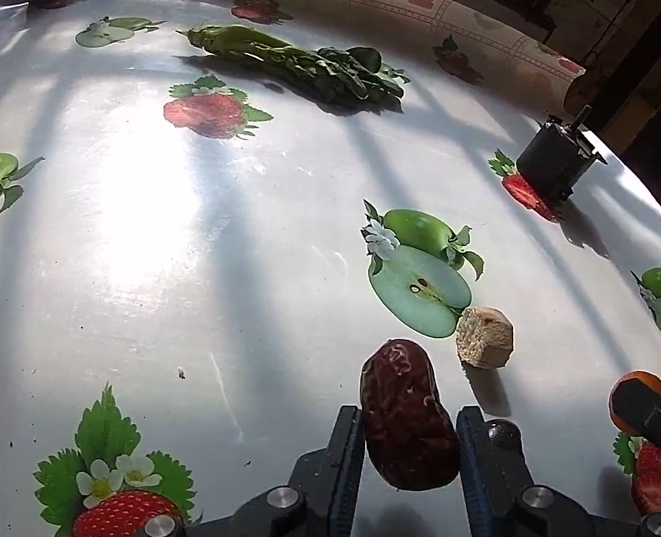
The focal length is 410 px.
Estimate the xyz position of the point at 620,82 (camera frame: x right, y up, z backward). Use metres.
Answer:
(0.897, 0.648, -1.005)

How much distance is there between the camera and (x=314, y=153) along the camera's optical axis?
9.96 inches

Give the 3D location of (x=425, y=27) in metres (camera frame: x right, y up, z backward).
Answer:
(0.109, 0.324, -0.475)

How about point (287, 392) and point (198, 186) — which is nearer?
point (287, 392)

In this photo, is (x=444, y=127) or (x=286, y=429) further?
(x=444, y=127)

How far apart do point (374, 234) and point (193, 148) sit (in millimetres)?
115

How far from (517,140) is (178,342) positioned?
39.1cm

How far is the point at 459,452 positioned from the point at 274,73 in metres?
0.310

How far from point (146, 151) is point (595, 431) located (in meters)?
0.289

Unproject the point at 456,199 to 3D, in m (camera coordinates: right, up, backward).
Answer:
(0.084, 0.048, -0.271)

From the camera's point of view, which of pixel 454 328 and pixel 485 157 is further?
pixel 485 157

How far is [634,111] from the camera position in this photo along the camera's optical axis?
959 millimetres

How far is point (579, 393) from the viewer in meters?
0.188

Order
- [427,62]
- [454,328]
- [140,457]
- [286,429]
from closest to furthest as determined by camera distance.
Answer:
[140,457]
[286,429]
[454,328]
[427,62]

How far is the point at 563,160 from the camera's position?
0.305 m

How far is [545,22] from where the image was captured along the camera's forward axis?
100.5 centimetres

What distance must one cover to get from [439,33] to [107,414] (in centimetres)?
55.5

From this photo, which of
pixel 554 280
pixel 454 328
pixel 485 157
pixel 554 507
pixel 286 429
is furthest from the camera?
pixel 485 157

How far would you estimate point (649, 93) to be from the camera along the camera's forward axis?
901 millimetres

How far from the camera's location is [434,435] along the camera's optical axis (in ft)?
0.326

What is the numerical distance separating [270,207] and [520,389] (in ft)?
0.507

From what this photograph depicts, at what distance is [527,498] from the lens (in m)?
0.064

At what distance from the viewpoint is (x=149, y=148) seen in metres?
0.213
